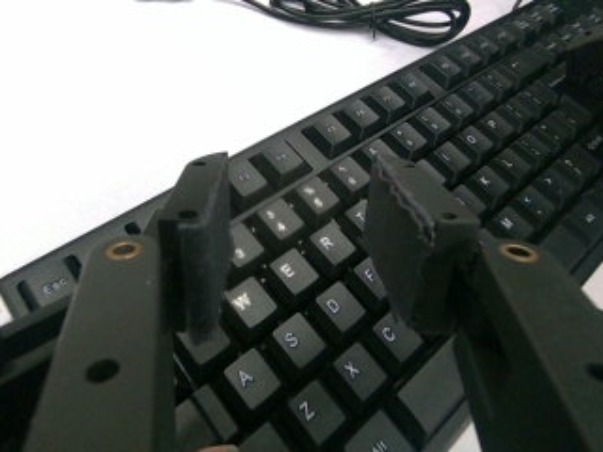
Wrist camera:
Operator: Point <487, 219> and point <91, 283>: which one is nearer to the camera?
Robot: point <91, 283>
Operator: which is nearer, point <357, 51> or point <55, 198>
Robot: point <55, 198>
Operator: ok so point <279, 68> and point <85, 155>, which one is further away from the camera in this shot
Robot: point <279, 68>
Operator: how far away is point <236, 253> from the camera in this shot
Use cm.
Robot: 14.0
